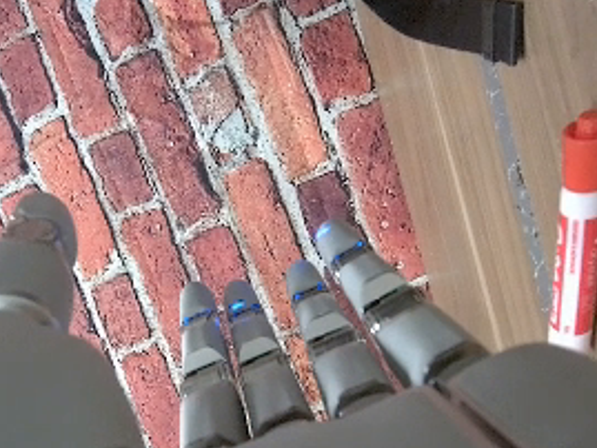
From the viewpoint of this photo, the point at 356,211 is 58.6 centimeters away.
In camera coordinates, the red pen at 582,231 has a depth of 23.9 centimeters.
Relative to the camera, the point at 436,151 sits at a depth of 43.8 centimeters.
